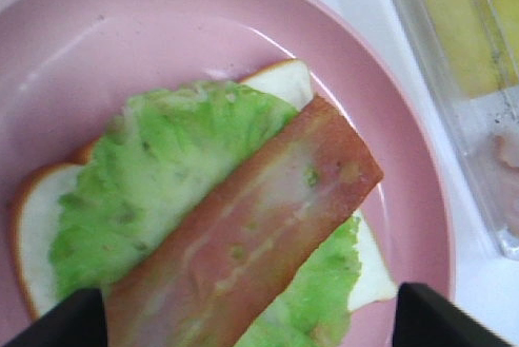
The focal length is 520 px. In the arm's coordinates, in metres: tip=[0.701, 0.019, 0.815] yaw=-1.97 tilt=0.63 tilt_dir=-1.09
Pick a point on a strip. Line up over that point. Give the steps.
Strip: pixel (183, 306)
Where the gripper would land: (175, 298)
Offset right in the image: about 0.002 m
Offset up in the image: about -0.002 m
Image right, in the arm's axes = (cos(yaw), sin(yaw)) = (cos(-1.97), sin(-1.97)) = (-0.389, -0.921)
Image up, in the arm's axes = (-sin(yaw), cos(yaw)) = (0.921, -0.389)
Move = offset right * image right + offset up * image up = 0.002 * (-0.389, -0.921) + (-0.002) * (0.921, -0.389) = (-0.003, -0.001) m
Target = tip + move = (0.701, 0.019) + (-0.003, -0.001) = (0.698, 0.018) m
Distance to move = sqrt((-0.003)^2 + (-0.001)^2) = 0.003 m
Lined up before the move (within 0.02 m)? 0.003 < 0.02, so yes
